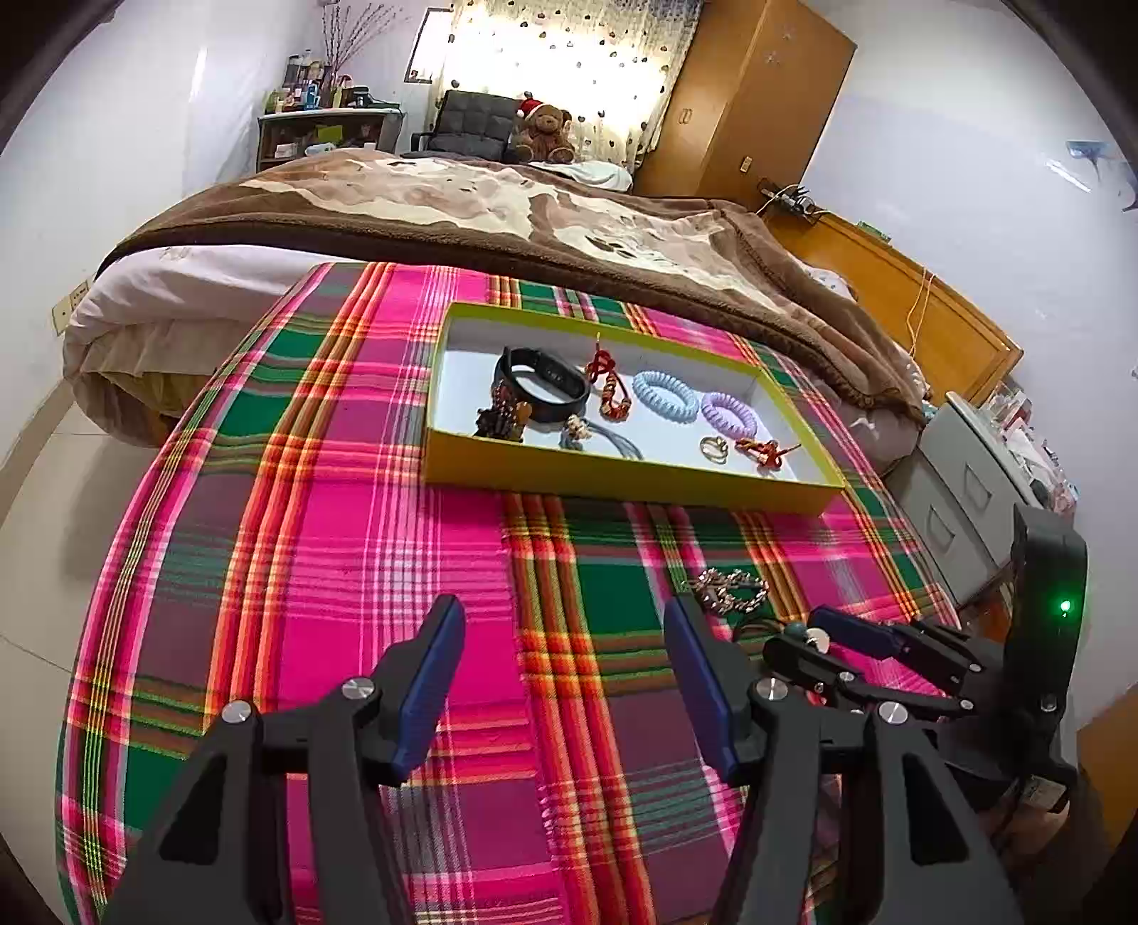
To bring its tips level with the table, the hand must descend 4.7 centimeters.
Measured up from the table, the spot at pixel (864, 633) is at 2.7 centimeters.
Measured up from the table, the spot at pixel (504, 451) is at 2.7 centimeters.
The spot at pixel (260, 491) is 0.0 centimeters above the table.
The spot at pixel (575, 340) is 1.5 centimeters above the table.
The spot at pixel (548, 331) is 1.8 centimeters above the table.
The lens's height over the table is 16.2 centimeters.
